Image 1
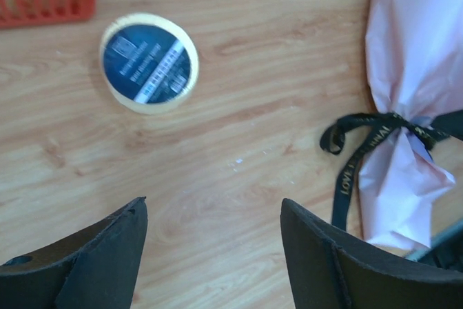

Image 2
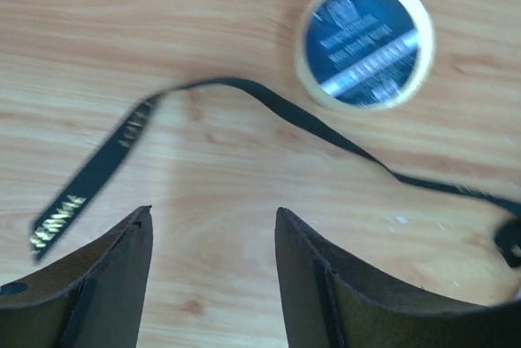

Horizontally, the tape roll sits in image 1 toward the left.
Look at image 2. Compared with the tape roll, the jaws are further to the left in the image.
